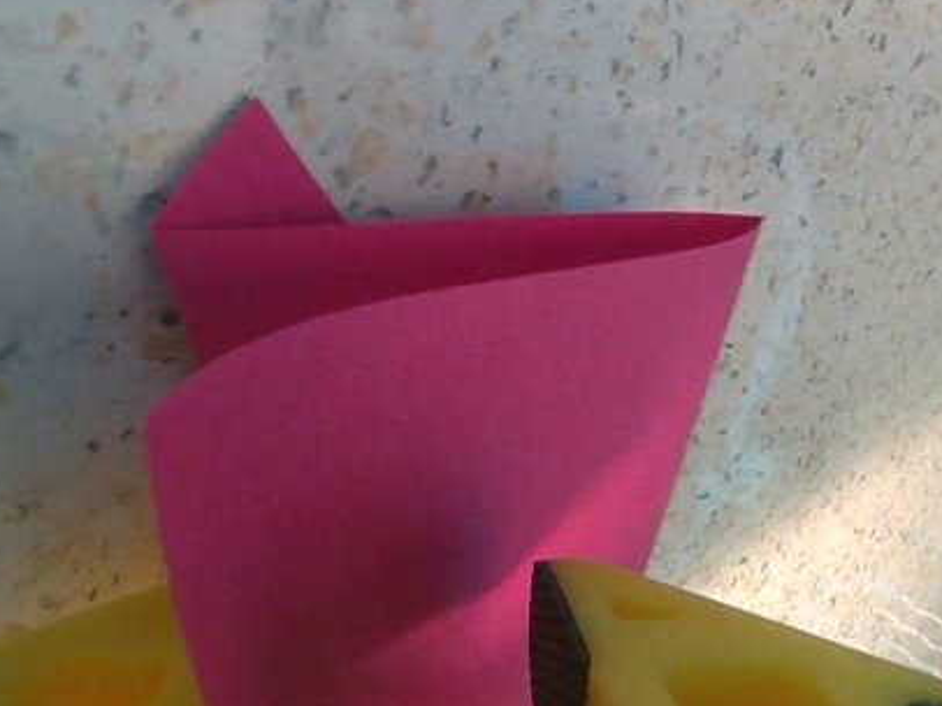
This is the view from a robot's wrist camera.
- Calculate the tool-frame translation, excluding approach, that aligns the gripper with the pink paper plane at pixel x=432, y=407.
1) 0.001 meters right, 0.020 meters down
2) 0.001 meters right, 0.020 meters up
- 2) 0.001 meters right, 0.020 meters up
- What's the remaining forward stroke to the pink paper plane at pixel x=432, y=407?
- 0.005 meters
